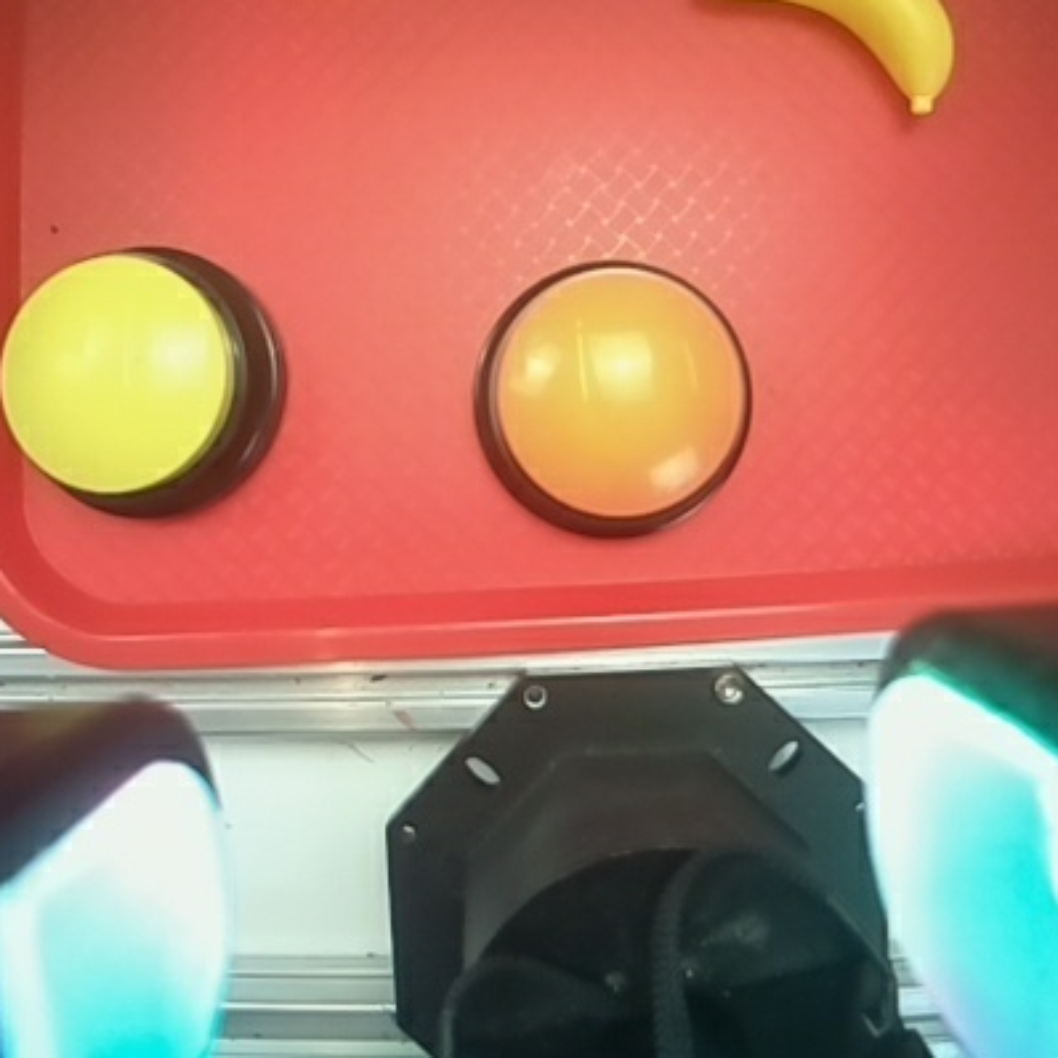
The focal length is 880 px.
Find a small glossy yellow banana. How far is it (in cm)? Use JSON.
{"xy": [838, 6], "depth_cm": 30.5}
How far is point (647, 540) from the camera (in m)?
0.311
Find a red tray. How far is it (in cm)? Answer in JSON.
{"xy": [548, 136], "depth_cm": 31.6}
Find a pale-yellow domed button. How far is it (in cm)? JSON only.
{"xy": [123, 378], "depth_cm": 26.9}
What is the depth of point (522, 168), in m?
0.315
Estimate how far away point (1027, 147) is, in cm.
31.9
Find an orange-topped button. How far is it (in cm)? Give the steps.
Location: (618, 397)
Edges: (614, 261), (614, 535)
Span in pixels = 535 − 261 = 274 px
True span ≈ 9.1 cm
Depth = focal length × true span / span in pixels = 880 × 9.1 / 274 = 29.2 cm
